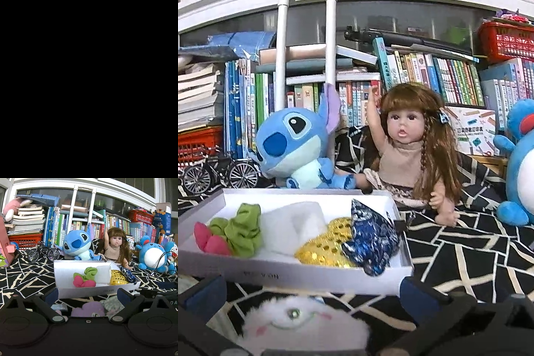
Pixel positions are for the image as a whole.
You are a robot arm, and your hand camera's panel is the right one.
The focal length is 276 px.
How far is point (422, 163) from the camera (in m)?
0.441
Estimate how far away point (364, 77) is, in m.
0.520
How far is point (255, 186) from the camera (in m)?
0.597
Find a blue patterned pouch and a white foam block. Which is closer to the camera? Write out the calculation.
Blue patterned pouch: pixel (370, 243), depth ≈ 26.4 cm
White foam block: pixel (295, 221), depth ≈ 32.2 cm
Depths: 26.4 < 32.2
Answer: blue patterned pouch
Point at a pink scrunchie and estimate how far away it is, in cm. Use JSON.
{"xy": [207, 239], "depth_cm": 30.0}
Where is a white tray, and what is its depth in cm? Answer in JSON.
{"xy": [282, 276], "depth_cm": 26.7}
